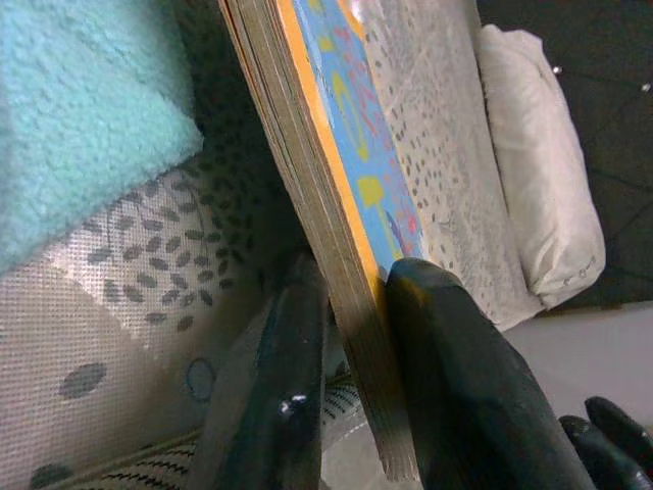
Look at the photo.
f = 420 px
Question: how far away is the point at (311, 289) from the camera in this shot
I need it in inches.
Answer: About 3.1 inches.

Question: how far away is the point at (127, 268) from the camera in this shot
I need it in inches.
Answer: About 3.5 inches.

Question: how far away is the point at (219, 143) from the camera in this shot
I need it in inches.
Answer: About 4.8 inches.

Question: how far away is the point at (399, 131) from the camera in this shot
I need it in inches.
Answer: About 11.2 inches.

